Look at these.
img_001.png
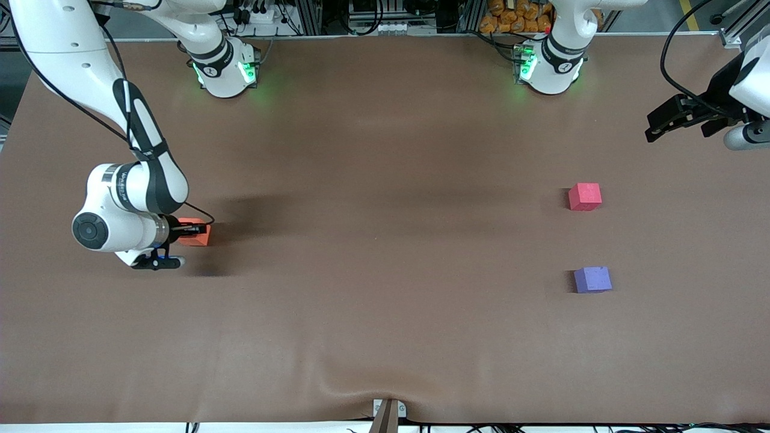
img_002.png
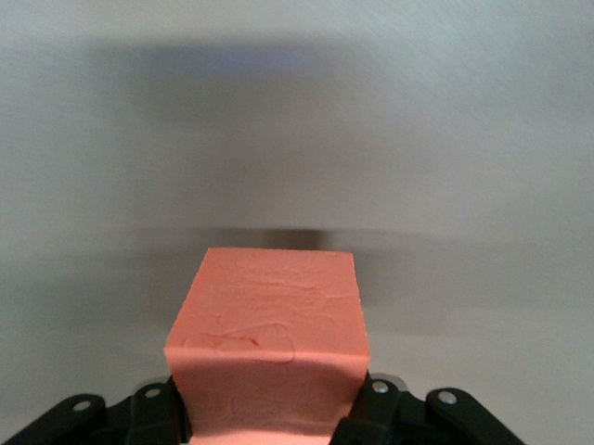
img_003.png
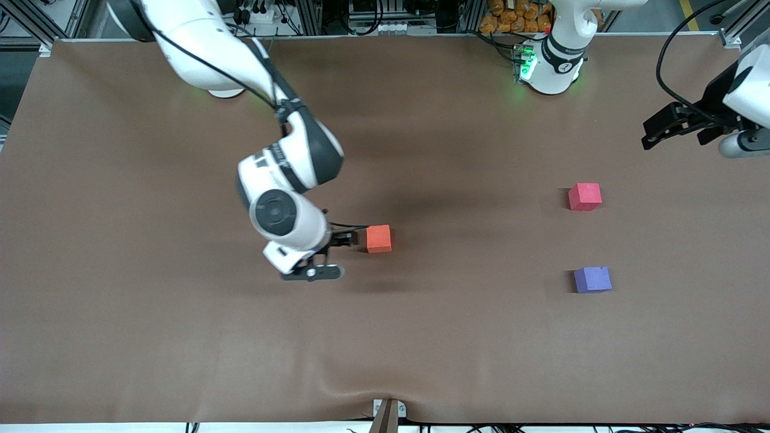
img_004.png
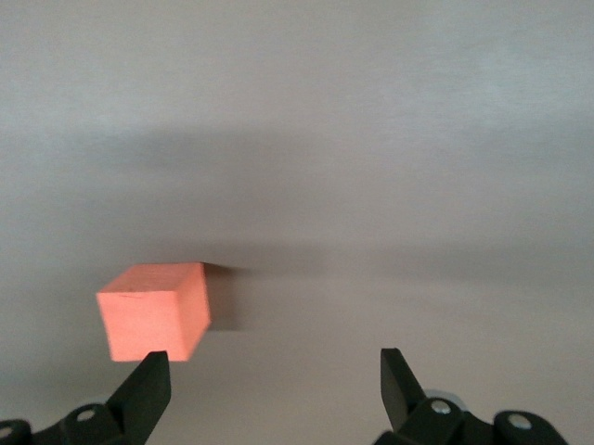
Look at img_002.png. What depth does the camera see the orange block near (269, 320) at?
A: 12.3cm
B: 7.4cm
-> A: 12.3cm
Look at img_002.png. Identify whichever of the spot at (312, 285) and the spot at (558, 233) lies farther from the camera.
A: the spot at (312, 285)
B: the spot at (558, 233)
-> B: the spot at (558, 233)
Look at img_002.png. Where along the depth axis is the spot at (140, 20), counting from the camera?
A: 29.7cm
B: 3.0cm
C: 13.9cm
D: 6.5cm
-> C: 13.9cm
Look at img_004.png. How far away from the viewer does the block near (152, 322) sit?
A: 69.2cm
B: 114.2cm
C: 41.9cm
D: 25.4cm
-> D: 25.4cm
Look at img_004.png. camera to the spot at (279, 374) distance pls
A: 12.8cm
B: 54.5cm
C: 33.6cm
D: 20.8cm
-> C: 33.6cm
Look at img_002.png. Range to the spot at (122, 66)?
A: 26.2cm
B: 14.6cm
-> B: 14.6cm
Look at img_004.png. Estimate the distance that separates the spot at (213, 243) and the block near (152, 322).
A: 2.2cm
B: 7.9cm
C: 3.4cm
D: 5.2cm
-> B: 7.9cm
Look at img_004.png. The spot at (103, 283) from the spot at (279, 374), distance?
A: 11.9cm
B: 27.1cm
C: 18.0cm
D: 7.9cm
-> C: 18.0cm
